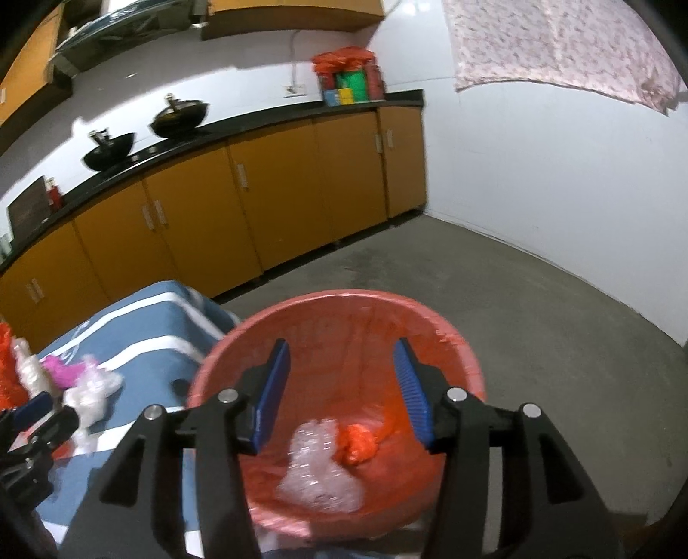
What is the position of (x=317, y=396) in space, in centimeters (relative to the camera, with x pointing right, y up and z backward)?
(-3.9, -18.1, -38.5)

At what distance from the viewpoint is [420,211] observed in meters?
1.729

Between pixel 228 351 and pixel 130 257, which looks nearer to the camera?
pixel 228 351

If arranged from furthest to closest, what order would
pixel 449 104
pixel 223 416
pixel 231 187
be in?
pixel 449 104
pixel 231 187
pixel 223 416

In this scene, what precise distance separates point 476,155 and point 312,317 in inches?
53.62

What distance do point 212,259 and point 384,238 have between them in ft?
3.088

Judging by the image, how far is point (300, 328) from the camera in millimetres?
340

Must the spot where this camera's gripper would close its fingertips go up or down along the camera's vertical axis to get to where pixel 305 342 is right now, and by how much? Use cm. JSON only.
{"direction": "down", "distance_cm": 4.6}

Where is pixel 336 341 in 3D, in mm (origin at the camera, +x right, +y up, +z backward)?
(-9, -84, -360)

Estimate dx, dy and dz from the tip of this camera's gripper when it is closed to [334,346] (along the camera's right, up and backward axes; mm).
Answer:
(-12, -55, -234)

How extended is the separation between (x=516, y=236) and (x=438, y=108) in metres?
0.855

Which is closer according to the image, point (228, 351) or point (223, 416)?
point (223, 416)

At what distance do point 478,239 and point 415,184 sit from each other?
0.521 m

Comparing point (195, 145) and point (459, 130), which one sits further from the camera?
point (459, 130)

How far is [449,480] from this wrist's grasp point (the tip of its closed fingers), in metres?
0.090

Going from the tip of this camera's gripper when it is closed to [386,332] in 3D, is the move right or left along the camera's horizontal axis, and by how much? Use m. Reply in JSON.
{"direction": "right", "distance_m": 0.055}

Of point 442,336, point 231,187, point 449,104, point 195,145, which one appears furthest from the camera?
point 449,104

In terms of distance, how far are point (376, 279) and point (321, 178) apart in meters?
0.548

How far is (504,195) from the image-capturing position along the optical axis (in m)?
1.166

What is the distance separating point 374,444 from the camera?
348 millimetres

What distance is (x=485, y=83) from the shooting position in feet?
2.996

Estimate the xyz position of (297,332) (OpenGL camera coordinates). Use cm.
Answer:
(-5.9, -6.7, -34.1)

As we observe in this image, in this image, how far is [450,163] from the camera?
136.8 cm

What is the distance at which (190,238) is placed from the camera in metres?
0.979

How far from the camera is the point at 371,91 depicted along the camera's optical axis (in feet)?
4.638

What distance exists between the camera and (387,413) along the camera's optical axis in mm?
375

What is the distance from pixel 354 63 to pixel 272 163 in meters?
0.963
